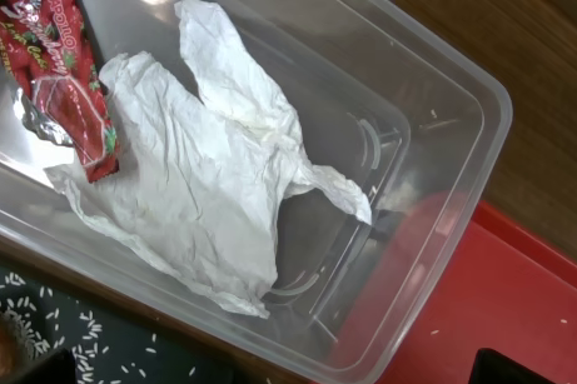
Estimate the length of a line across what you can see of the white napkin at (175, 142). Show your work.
Actual size: about 16.3 cm
Endpoints: (108, 62), (275, 261)
Size in the image = sqrt((275 - 108)^2 + (261 - 62)^2) = 260 px
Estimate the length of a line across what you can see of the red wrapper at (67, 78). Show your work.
Actual size: about 4.5 cm
Endpoints: (27, 94), (95, 69)
Size in the image = sqrt((95 - 27)^2 + (94 - 69)^2) = 72 px
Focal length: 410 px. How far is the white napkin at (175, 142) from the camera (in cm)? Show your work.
Distance from the camera = focal length * actual size / size in the image = 410 * 16.3 / 260 = 25.7 cm
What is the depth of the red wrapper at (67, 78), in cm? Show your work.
Distance from the camera = focal length * actual size / size in the image = 410 * 4.5 / 72 = 25.6 cm
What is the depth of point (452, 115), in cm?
25.0
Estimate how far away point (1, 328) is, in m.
0.25
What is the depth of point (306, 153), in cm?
30.0
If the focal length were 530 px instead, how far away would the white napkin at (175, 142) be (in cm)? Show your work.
Distance from the camera = focal length * actual size / size in the image = 530 * 16.3 / 260 = 33.2 cm
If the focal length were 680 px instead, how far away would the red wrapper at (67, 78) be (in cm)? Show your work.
Distance from the camera = focal length * actual size / size in the image = 680 * 4.5 / 72 = 42.5 cm
